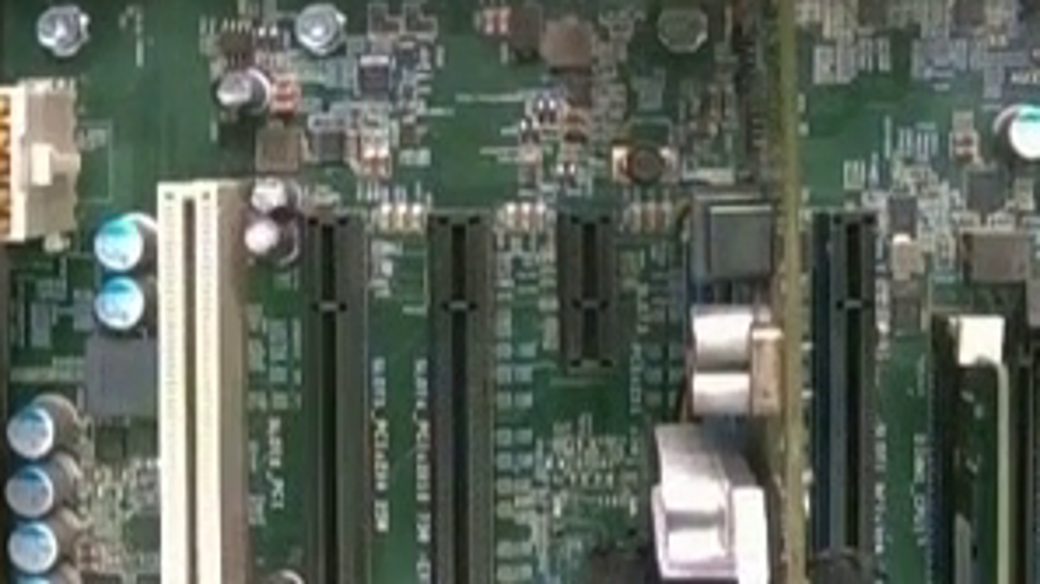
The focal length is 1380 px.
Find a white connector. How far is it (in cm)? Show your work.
Position in the image: (47, 113)
Endpoints: (10, 85), (10, 239)
Size in pixels = 239 - 85 = 154 px
True size ≈ 2.2 cm
Distance = focal length · true size / size in pixels = 1380 · 2.2 / 154 = 19.7 cm
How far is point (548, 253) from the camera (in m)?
0.224
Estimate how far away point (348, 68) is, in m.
0.223
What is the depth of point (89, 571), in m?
0.222
